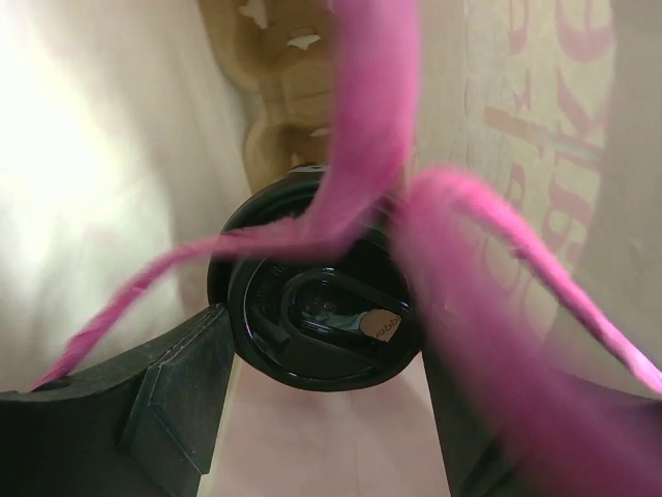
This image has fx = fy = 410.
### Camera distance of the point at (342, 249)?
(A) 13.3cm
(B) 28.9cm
(A) 13.3cm

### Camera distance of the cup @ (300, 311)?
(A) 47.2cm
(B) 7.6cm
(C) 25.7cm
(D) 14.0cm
(D) 14.0cm

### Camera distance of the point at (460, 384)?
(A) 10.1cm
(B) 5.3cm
(A) 10.1cm

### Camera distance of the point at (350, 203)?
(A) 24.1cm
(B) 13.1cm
(B) 13.1cm

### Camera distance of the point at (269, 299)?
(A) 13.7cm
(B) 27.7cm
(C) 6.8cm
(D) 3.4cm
(A) 13.7cm

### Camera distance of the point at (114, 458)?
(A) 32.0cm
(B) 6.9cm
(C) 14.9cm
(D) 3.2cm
(B) 6.9cm

